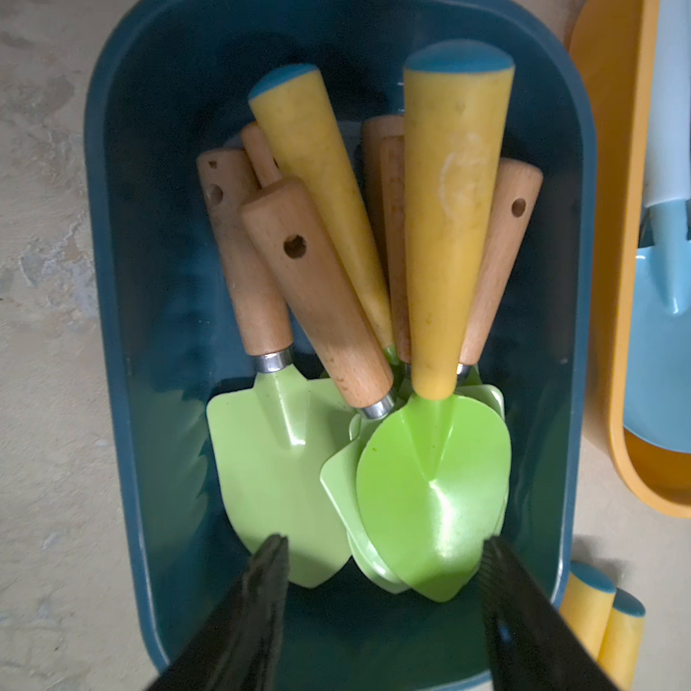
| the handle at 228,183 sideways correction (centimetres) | left 6.2 |
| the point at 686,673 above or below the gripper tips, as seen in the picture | below |
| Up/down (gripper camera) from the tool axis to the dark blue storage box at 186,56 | up |
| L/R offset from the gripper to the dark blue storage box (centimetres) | left 6.6 |
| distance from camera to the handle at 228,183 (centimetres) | 14.9 |
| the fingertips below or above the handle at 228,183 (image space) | below |
